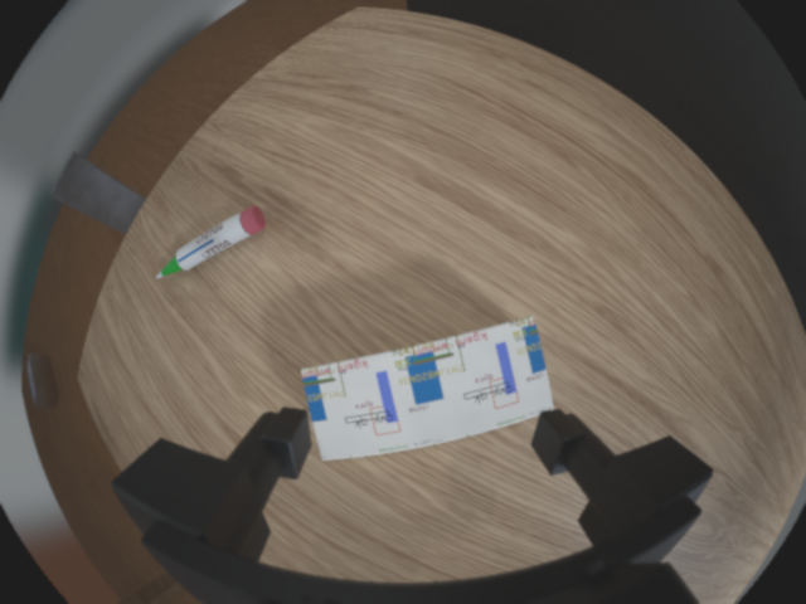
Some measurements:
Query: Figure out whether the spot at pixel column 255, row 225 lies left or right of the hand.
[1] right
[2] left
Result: [2]
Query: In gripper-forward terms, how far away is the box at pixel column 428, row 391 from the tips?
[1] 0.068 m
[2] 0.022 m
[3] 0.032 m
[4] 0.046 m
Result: [4]
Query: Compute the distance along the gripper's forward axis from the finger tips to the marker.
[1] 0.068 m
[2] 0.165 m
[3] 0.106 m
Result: [3]
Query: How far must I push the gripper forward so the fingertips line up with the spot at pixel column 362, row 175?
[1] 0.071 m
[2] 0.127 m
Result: [2]
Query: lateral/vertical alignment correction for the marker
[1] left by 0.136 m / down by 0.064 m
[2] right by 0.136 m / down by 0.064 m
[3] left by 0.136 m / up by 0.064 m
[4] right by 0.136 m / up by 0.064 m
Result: [3]
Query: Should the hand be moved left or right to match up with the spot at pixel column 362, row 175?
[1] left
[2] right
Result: [1]
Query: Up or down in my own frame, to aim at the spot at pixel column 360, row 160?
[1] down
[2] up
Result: [2]
